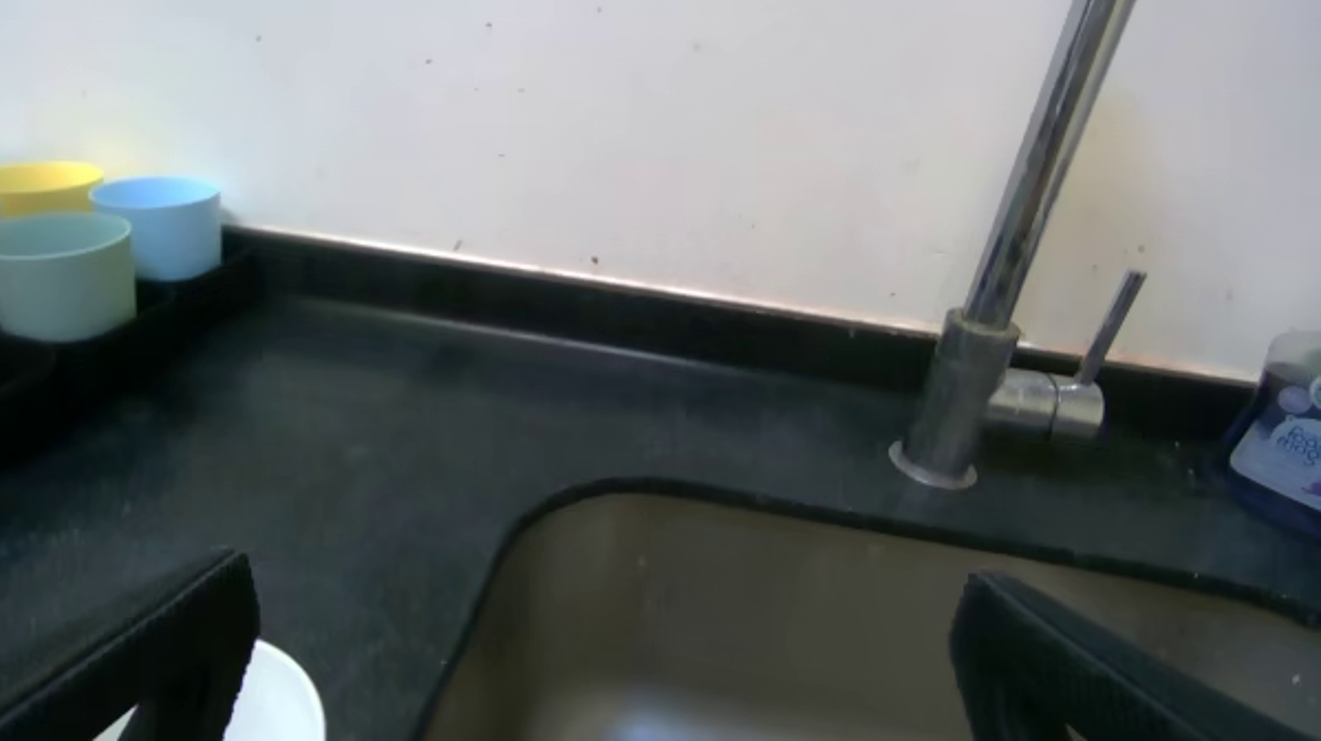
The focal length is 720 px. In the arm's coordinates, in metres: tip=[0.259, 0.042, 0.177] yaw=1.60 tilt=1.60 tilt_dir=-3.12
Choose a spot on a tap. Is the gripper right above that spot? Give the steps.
Tap: pixel (1015, 278)
Where the gripper would land: below the image
Gap right in the image ≈ 0.204 m
Gap up in the image ≈ 0.268 m
Image right, in the arm's axes = (cos(yaw), sin(yaw)) = (cos(1.60), sin(1.60)) = (-0.029, 1.000)
Image up, in the arm's axes = (-sin(yaw), cos(yaw)) = (-1.000, -0.029)
Move = gap right * image right + gap up * image up = 0.204 * (-0.029, 1.000) + 0.268 * (-1.000, -0.029) = (-0.274, 0.196) m
New position = tip + move = (0.259, 0.042) + (-0.274, 0.196) = (-0.015, 0.238) m
Distance to move = sqrt((-0.274)^2 + 0.196^2) = 0.337 m
Lined up (within 0.02 m)? 0.337 >= 0.02, so no
